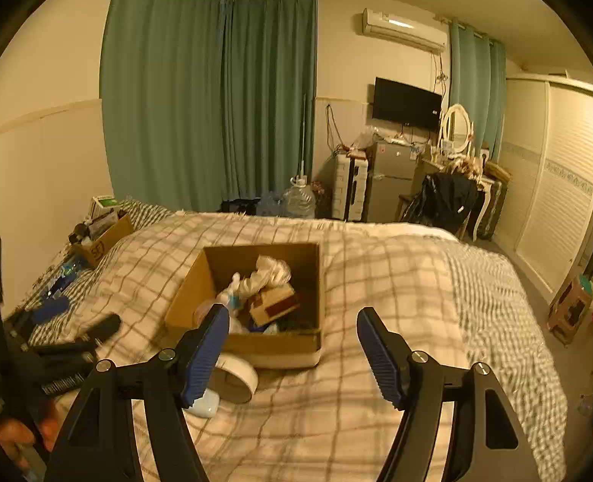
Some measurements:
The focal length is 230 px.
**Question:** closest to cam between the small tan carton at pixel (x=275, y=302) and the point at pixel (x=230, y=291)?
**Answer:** the small tan carton

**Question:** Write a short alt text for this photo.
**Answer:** A robot gripper reaches over a bed with a plaid cover in a cluttered bedroom.

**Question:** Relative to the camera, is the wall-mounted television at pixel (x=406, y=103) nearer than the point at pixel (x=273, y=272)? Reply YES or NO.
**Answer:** NO

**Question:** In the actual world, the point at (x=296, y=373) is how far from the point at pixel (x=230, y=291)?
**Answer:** 18.5 centimeters

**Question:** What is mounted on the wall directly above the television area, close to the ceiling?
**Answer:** a white air conditioner

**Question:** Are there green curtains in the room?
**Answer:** Yes, green curtains hang against the back wall.

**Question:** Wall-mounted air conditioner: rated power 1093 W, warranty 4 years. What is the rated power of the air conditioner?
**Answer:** The air conditioner's rated power is 1093 W.

